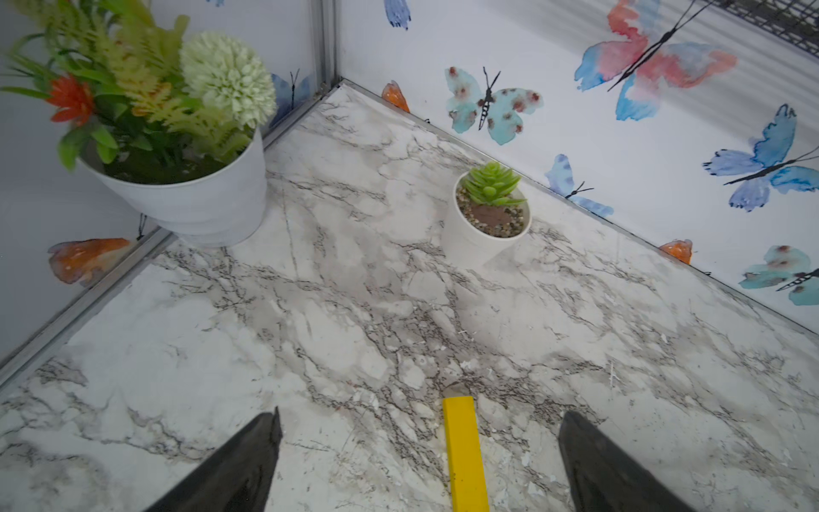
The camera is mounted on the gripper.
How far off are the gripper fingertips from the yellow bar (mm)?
213 millimeters, roughly.
